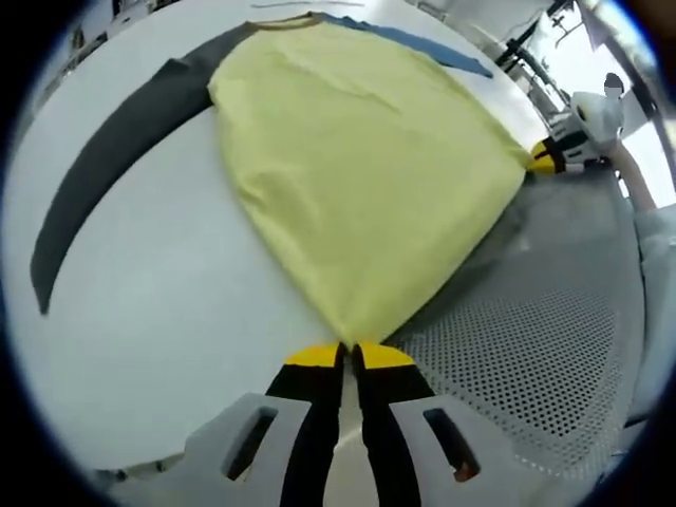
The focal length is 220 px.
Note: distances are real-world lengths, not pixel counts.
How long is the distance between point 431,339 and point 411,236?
0.257 feet

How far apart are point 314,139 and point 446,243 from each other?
132mm

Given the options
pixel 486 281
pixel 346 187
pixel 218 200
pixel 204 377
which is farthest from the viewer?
pixel 486 281

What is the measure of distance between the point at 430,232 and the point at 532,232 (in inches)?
7.32

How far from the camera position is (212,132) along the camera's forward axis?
0.460ft

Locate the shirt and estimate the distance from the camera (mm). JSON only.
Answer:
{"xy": [359, 157], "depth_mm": 165}

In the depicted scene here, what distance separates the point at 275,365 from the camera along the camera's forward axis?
0.116 meters

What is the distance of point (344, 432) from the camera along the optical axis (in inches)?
4.44

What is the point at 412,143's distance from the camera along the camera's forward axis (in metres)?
0.186

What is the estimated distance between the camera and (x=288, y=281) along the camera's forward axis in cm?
13.1

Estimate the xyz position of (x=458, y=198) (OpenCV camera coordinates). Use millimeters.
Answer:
(103, -46, 184)

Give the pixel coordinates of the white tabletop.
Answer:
[148,316]

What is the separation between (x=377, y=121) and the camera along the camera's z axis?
0.598ft

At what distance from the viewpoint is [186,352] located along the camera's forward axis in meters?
0.102

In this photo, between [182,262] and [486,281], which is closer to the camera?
[182,262]

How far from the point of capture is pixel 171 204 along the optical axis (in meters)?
0.120

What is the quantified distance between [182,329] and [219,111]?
16.8 centimetres

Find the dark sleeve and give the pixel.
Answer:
[106,169]

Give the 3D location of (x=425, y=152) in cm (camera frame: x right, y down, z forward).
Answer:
(7.4, -9.0, 18.8)

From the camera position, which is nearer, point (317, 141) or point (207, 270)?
point (207, 270)
